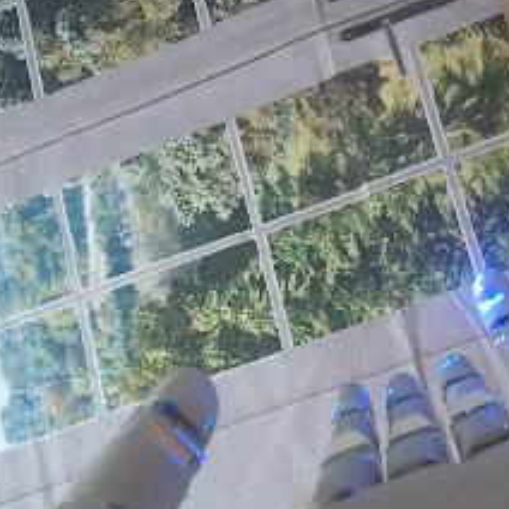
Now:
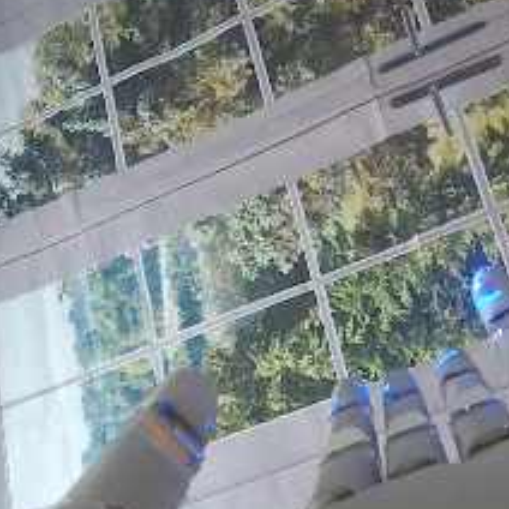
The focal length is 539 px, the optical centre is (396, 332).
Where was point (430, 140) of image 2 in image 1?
[383, 80]
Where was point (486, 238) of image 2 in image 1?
[438, 189]
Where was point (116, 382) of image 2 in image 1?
[37, 334]
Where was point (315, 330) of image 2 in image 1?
[256, 282]
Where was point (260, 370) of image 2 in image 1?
[196, 324]
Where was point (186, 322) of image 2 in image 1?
[113, 271]
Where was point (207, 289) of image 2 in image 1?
[137, 234]
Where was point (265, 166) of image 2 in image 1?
[201, 100]
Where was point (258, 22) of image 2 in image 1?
out of view
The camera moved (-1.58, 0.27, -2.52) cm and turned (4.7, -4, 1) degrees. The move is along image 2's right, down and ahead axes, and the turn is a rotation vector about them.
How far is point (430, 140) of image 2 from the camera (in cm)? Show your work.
Same point in image 1: (383, 80)
Lens distortion: small, but non-square pixels can throw off triangulation
Depth ≈ 57.9 cm
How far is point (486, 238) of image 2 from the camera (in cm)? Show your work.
Same point in image 1: (438, 189)
Lens distortion: small, but non-square pixels can throw off triangulation
Depth ≈ 55.1 cm
